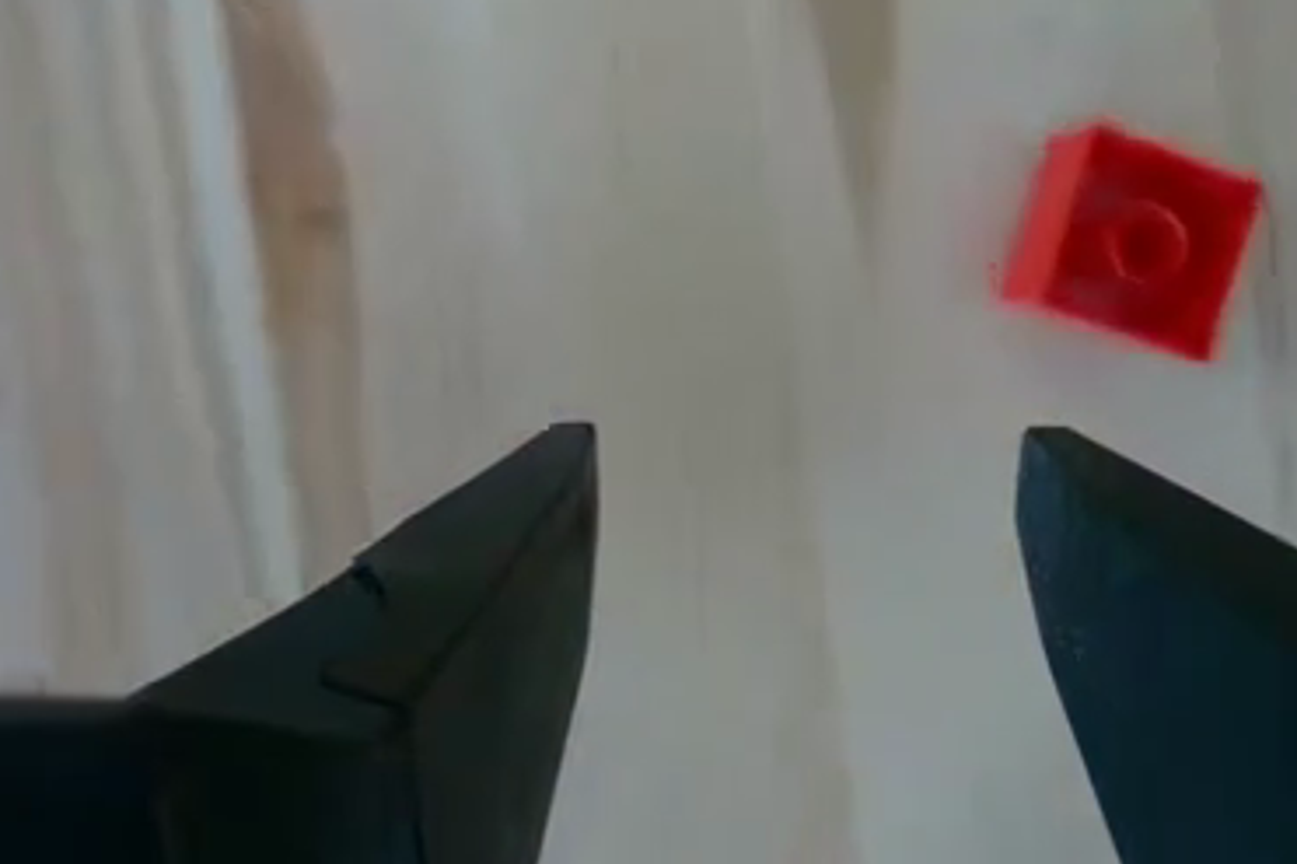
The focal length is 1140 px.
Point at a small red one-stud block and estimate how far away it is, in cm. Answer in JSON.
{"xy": [1123, 264], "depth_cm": 18.4}
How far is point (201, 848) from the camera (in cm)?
3.8
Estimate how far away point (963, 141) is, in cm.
20.4
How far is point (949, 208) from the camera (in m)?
0.204
